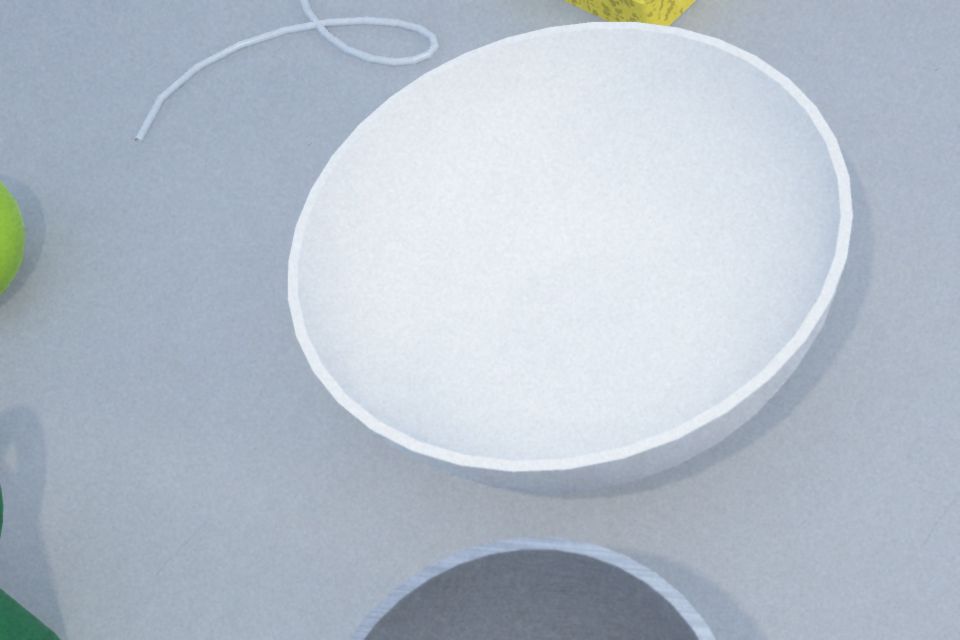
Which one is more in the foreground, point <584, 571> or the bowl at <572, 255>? Point <584, 571> and the bowl at <572, 255> differ in depth, and the closer of them is point <584, 571>.
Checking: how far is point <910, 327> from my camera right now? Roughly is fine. The z-distance from the camera to point <910, 327> is 401 mm.
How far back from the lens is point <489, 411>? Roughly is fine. In camera coordinates, point <489, 411> has a depth of 412 mm.
